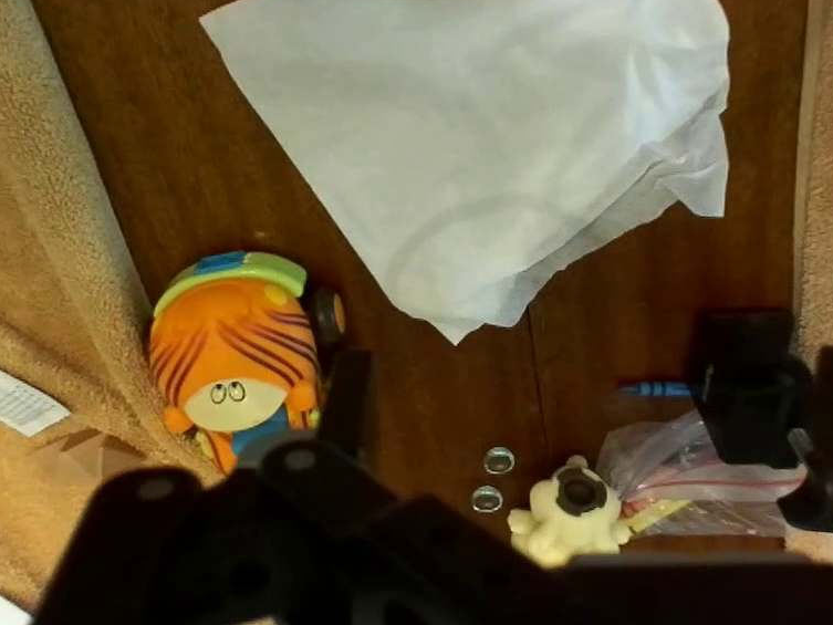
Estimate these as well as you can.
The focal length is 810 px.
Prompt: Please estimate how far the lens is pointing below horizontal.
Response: ~56°

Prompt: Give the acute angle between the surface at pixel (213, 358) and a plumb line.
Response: ~69°

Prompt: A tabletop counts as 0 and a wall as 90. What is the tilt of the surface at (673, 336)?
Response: ~0°

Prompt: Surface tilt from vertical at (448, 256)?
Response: ~70°

